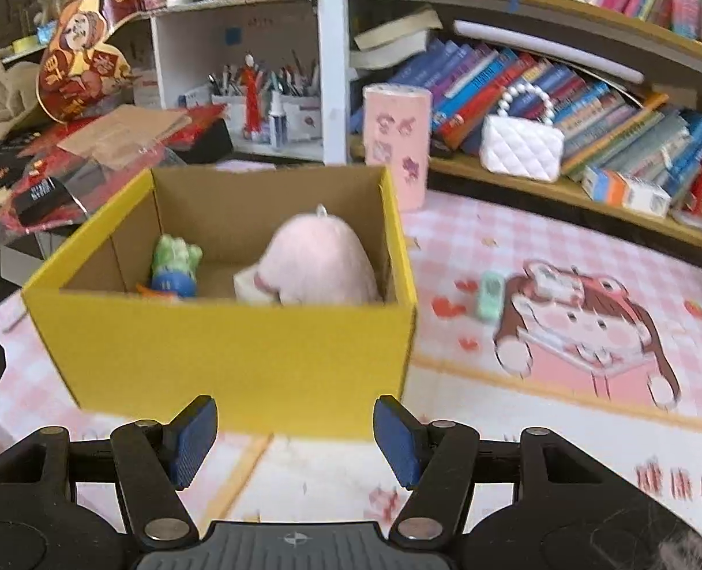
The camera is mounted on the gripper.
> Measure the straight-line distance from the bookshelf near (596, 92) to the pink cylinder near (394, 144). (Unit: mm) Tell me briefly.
Roughly 353 millimetres.
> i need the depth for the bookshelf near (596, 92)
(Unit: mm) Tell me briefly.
Close to 541 millimetres.
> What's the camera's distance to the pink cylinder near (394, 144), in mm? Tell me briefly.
Depth: 521 millimetres.
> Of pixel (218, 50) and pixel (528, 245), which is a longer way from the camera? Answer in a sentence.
I think pixel (218, 50).
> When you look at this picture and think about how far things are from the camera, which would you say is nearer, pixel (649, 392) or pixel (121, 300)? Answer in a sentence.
Pixel (121, 300) is closer to the camera.
